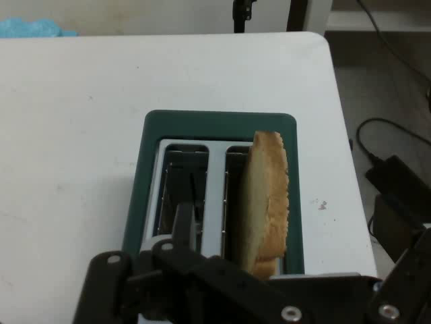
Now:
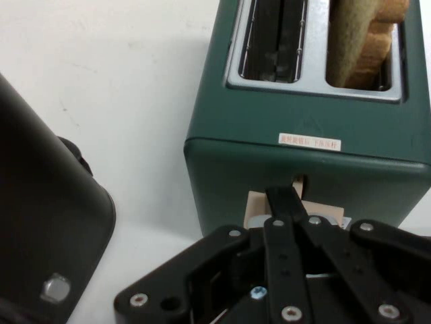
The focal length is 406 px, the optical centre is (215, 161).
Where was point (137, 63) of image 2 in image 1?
[67, 207]
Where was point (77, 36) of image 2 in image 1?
[6, 181]
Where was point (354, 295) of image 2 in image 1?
on the gripper
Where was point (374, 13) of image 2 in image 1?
[258, 249]
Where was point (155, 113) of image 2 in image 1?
[87, 263]
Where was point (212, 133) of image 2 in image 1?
out of view
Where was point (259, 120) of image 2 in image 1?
out of view
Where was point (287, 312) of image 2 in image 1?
out of view
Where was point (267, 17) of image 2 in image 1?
[182, 188]
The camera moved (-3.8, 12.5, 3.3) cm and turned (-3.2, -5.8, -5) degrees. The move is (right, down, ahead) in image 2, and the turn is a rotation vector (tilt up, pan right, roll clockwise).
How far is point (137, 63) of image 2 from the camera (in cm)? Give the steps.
Same point in image 1: (67, 207)
Lens distortion: small
Without the rotation = (67, 207) rotated by (3.2, 5.8, 5) degrees = (110, 172)
Parallax in y = 172 - 63 = 109 px
Pixels from centre = 172 - 161 = 11 px
Depth = (focal length × move down - pixels from centre × move ahead) / parallax = (406 × 12.5 - 11 × 3.3) / 109 = (5075 - 36.3) / 109 = 5038.7 / 109 = 46.2 cm
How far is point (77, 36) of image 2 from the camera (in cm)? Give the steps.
Same point in image 1: (6, 181)
Lens distortion: small
Without the rotation = (6, 181) rotated by (3.2, 5.8, 5) degrees = (56, 142)
Parallax in y = 142 - 36 = 106 px
Pixels from centre = 142 - 161 = -19 px
Depth = (focal length × move down - pixels from centre × move ahead) / parallax = (406 × 12.5 - (-19) × 3.3) / 106 = (5075 - (-62.7)) / 106 = 5137.7 / 106 = 48.5 cm
